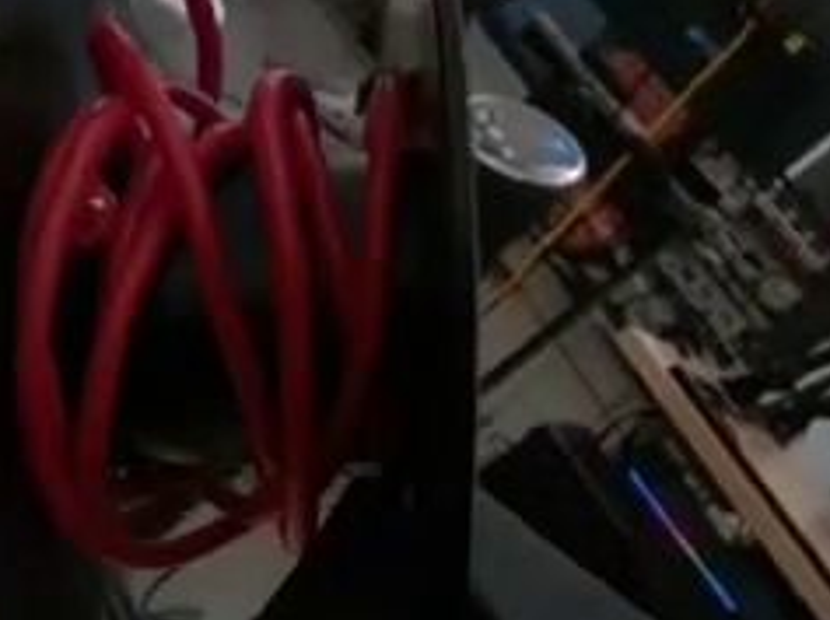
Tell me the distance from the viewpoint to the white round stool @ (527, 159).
37.9 inches.
